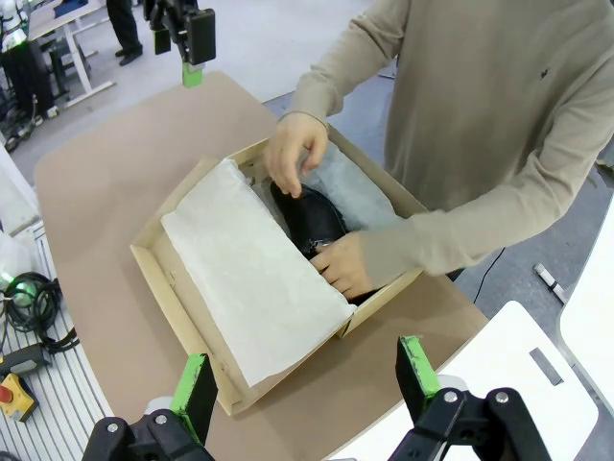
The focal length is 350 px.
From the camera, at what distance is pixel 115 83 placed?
2.394 metres

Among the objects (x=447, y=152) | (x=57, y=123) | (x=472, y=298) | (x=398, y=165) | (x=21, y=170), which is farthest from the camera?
(x=57, y=123)

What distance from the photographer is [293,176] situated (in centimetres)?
49.7

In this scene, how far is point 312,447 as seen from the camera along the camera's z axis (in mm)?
433

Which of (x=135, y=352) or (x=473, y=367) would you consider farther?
(x=135, y=352)

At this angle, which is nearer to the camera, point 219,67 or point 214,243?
point 214,243

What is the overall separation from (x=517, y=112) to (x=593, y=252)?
49.7 centimetres

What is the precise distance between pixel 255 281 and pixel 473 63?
1.504ft

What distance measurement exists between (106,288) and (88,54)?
11.294ft

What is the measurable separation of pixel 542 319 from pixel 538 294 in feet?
0.449

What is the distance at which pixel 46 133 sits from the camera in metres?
2.062

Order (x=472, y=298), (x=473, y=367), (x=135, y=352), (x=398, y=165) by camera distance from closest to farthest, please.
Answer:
1. (x=473, y=367)
2. (x=135, y=352)
3. (x=398, y=165)
4. (x=472, y=298)

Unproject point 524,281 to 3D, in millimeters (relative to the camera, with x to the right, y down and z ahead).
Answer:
(1109, 223, 1529)

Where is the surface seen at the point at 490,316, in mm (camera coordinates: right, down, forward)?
(853, 364, 1435)

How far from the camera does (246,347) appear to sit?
474 mm

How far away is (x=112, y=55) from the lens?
8.768 feet

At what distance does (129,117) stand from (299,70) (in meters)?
2.063

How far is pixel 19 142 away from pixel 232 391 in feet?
9.397

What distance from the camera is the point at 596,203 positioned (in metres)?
1.883

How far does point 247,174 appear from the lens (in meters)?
0.609

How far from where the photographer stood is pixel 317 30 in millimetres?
2987

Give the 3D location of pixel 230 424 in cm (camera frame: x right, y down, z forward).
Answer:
(-11.1, 27.0, 44.5)

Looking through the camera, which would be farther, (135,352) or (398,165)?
(398,165)
